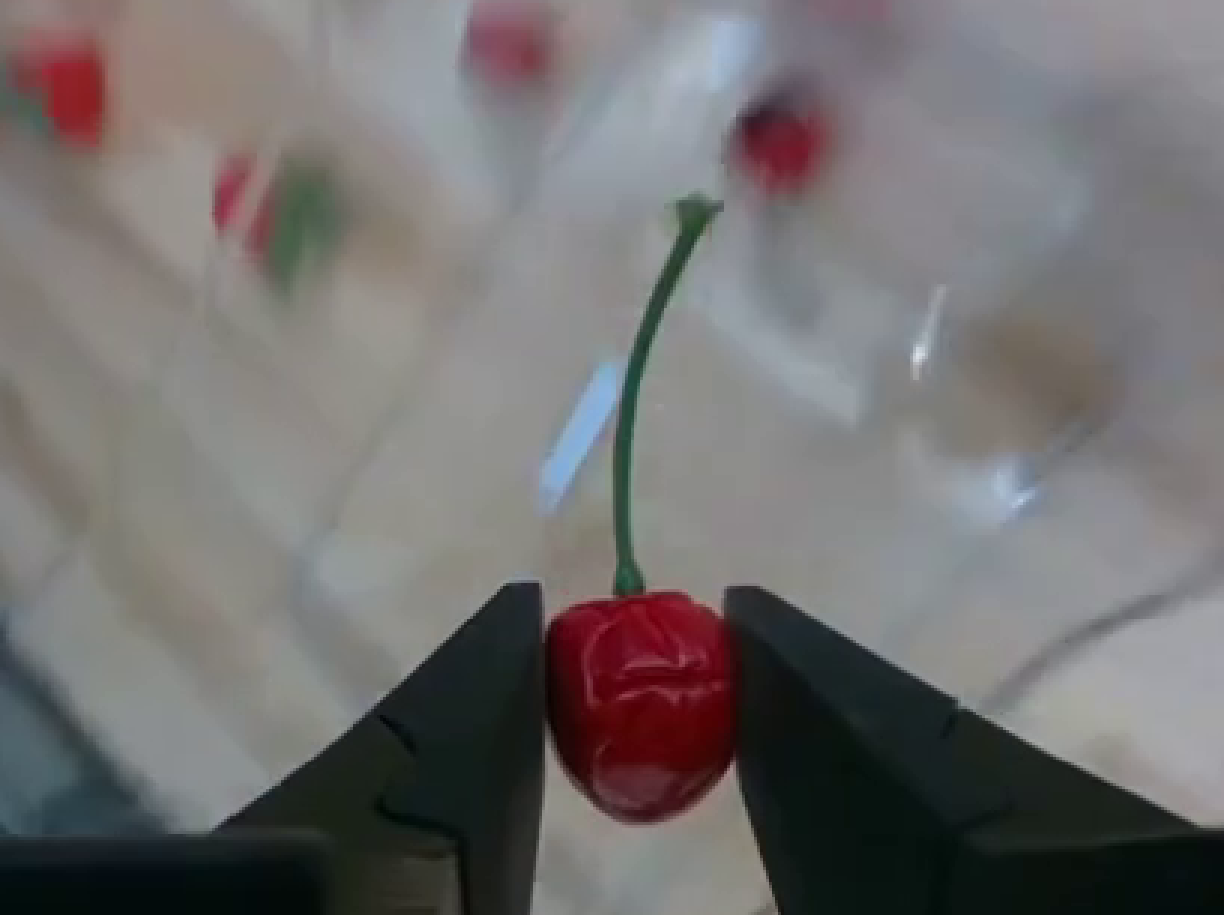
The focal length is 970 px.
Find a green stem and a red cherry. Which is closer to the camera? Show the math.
Green stem: pixel (698, 210), depth: about 23.9 cm
Red cherry: pixel (638, 647), depth: about 9.6 cm
Depths: 9.6 < 23.9
Closer to the camera: red cherry
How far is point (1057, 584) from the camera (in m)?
0.21
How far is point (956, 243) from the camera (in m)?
0.21
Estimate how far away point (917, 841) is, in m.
0.06
